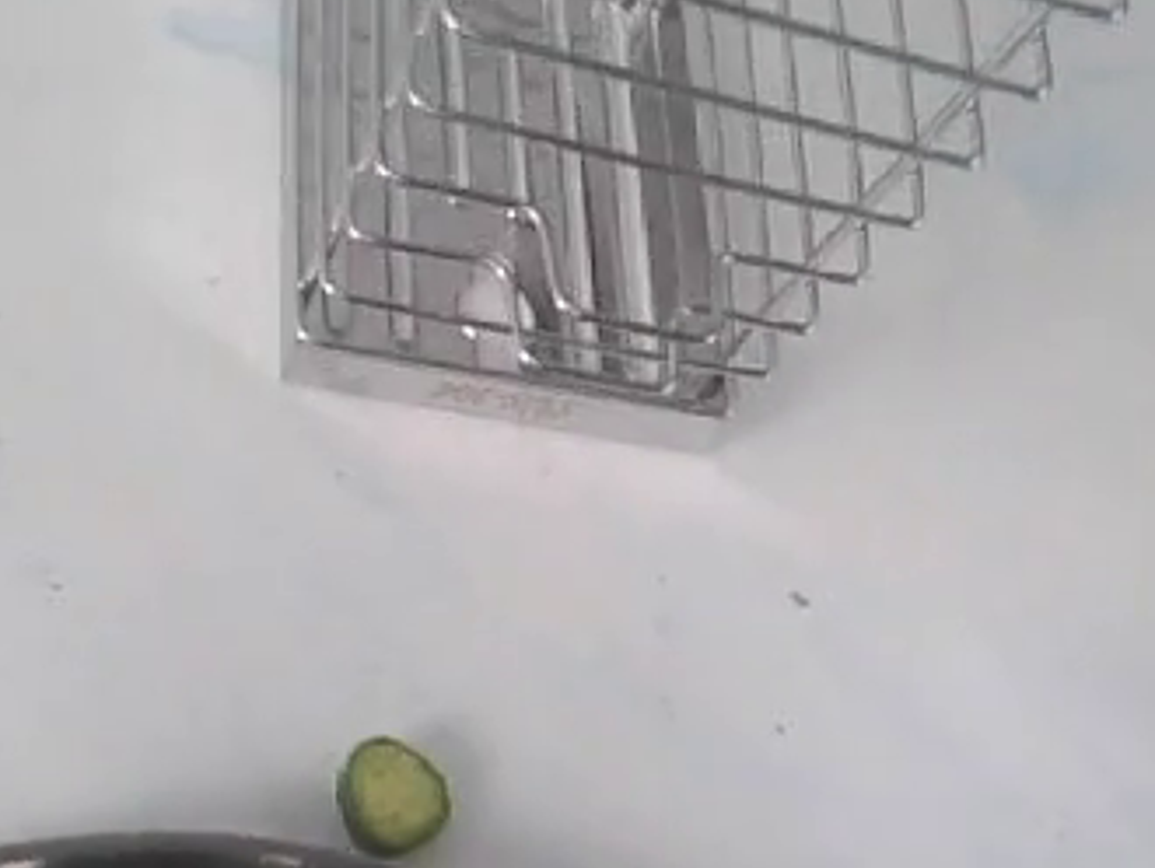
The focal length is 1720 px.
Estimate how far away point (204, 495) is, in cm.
34.0
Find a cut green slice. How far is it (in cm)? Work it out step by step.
Location: (397, 792)
Edge pixels: (395, 736), (395, 855)
Apparent size = 855 - 736 = 119 px
Actual size ≈ 2.2 cm
Depth = focal length · actual size / apparent size = 1720 · 2.2 / 119 = 31.8 cm
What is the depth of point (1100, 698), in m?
0.402
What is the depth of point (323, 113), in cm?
38.5
